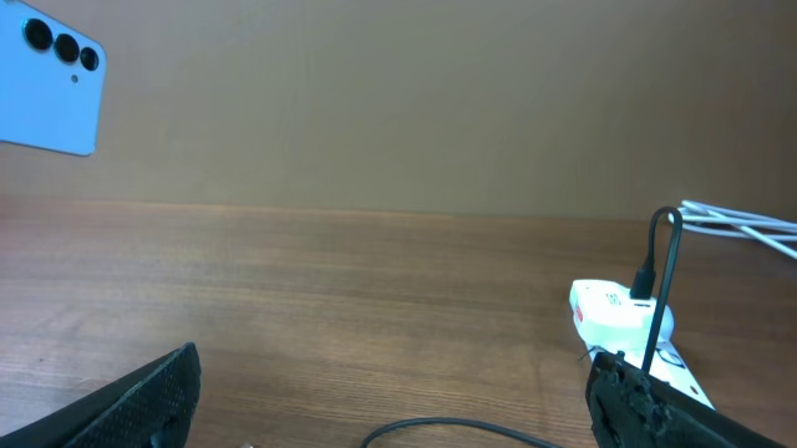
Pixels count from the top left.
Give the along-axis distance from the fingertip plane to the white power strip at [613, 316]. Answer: 7.4 inches
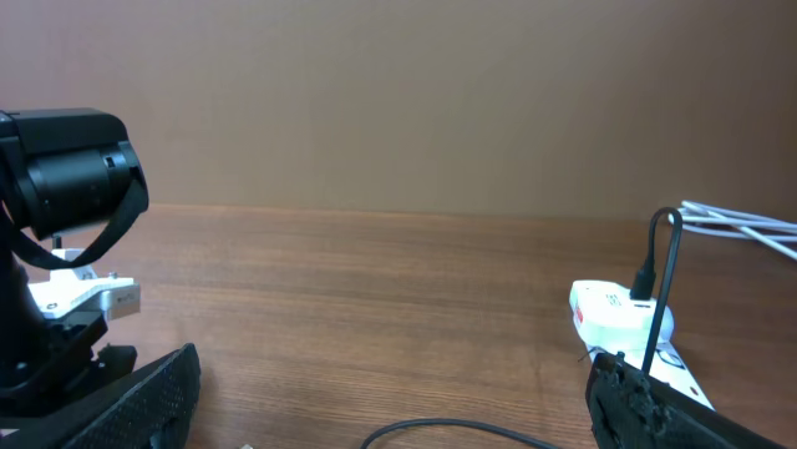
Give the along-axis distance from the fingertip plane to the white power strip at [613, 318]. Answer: 7.4 inches
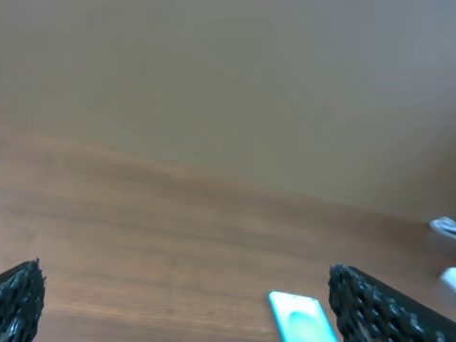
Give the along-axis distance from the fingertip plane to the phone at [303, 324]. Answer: 6.7 inches
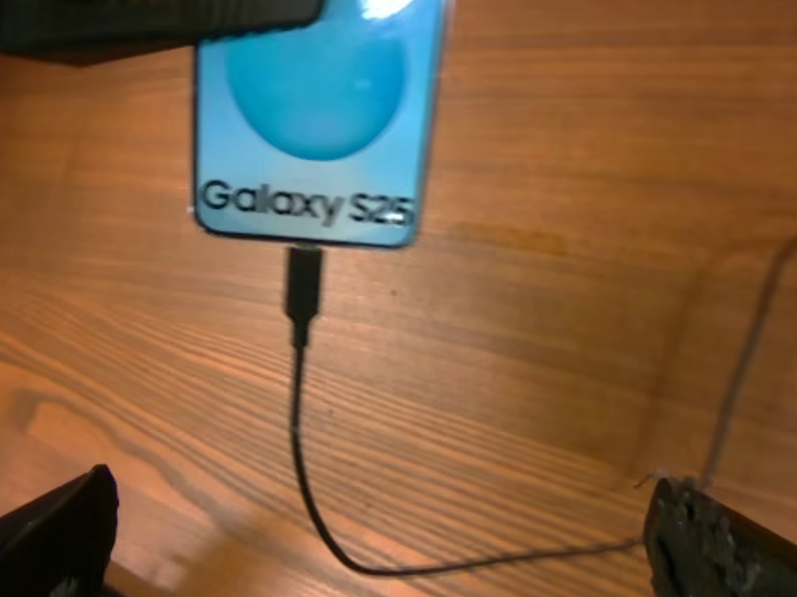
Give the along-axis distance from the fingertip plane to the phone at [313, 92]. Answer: 3.8 inches
